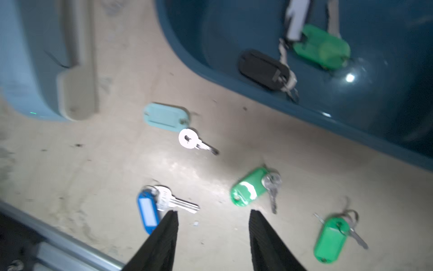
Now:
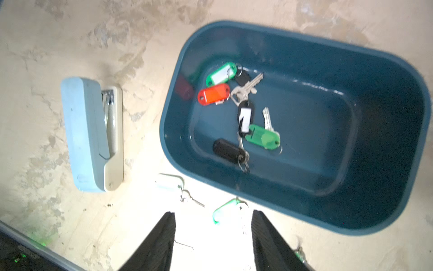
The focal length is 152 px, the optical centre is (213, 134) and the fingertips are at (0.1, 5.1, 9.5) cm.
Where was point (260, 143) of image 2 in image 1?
[316, 59]
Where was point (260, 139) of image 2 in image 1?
[318, 51]
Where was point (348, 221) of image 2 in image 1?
out of view
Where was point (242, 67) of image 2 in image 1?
out of view
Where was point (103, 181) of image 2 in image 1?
[59, 100]
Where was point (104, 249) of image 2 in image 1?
[76, 203]
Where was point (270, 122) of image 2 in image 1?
[338, 22]
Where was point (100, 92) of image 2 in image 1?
out of view
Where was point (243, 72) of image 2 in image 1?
out of view
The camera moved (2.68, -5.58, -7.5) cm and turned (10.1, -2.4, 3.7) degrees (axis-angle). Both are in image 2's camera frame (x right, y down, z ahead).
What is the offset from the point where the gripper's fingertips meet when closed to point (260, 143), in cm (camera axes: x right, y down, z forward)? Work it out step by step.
In image 1: (316, 59)
Lens distortion: small
Corrected for the turn = (316, 59) rotated by (-10.1, 2.4, -3.7) degrees = (314, 82)
Shift in y = 82 - 143 = -61 px
Pixels from centre = 82 - 134 = -52 px
Depth = (focal length * move down - pixels from centre * move ahead) / shift = (152 * (-5.58) - (-52) * (-7.5)) / (-61) = (-848.16 - 390) / (-61) = -1238.16 / (-61) = 20.3 cm
Right of the camera = (x - centre x) * depth / focal length = (260 - 213) * 20.3 / 152 = 6.3 cm
Down from the camera = (y - centre y) * depth / focal length = (143 - 134) * 20.3 / 152 = 1.2 cm
Offset = (right, down, depth) - fingertips = (6.3, 1.2, 20.3) - (0.1, 5.1, 9.5) = (6.2, -3.9, 10.8) cm
Between the fingers? no
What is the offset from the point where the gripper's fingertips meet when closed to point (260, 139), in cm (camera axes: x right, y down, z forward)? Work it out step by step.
In image 1: (318, 51)
Lens distortion: small
Corrected for the turn = (318, 51) rotated by (-10.1, 2.4, -3.7) degrees = (314, 75)
Shift in y = 75 - 139 = -64 px
Pixels from centre = 75 - 134 = -59 px
Depth = (focal length * move down - pixels from centre * move ahead) / shift = (152 * (-5.58) - (-59) * (-7.5)) / (-64) = (-848.16 - 442.5) / (-64) = -1290.66 / (-64) = 20.2 cm
Right of the camera = (x - centre x) * depth / focal length = (260 - 213) * 20.2 / 152 = 6.2 cm
Down from the camera = (y - centre y) * depth / focal length = (139 - 134) * 20.2 / 152 = 0.7 cm
Offset = (right, down, depth) - fingertips = (6.2, 0.7, 20.2) - (0.1, 5.1, 9.5) = (6.1, -4.4, 10.7) cm
Between the fingers? no
